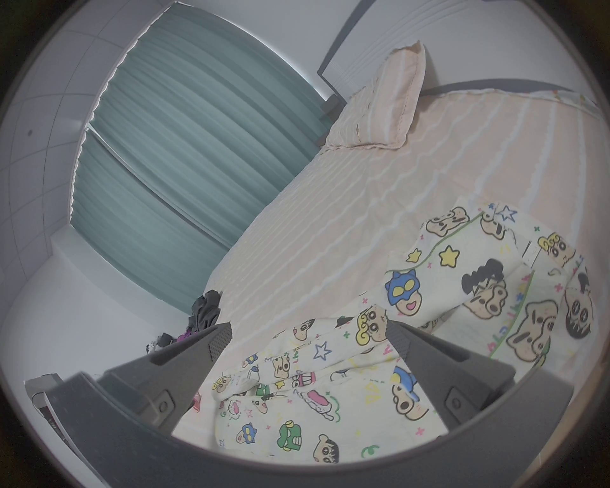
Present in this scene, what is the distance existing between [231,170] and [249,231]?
64.8 cm

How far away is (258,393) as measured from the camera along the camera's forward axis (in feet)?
0.74

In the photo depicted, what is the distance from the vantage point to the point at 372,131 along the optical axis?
0.45m

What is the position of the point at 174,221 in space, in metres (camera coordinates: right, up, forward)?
(-1.400, 0.248, 1.471)

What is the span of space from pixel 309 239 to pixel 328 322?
0.26 m

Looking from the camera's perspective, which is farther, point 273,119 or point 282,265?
point 273,119

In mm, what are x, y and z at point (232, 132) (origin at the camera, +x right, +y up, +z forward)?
(-644, 991, 1211)

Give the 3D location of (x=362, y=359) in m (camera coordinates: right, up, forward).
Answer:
(0.066, -0.130, 0.158)

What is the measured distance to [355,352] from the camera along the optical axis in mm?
159

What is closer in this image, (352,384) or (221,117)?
(352,384)

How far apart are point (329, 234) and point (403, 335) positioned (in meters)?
0.32

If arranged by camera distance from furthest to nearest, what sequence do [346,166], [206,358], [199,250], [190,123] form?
[199,250] > [190,123] > [346,166] > [206,358]

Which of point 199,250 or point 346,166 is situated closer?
point 346,166

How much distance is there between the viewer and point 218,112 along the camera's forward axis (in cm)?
109.5

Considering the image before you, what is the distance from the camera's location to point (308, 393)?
0.16 meters

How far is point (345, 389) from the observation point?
14.0cm

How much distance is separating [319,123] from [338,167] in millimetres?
1097

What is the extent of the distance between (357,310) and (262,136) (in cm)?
156.9

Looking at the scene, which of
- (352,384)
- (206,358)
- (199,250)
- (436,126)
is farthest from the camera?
(199,250)

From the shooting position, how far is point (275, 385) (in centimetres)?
21.9

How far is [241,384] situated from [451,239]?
15.38 inches

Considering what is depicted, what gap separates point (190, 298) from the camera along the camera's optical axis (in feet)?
6.42

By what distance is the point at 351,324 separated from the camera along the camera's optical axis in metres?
0.18
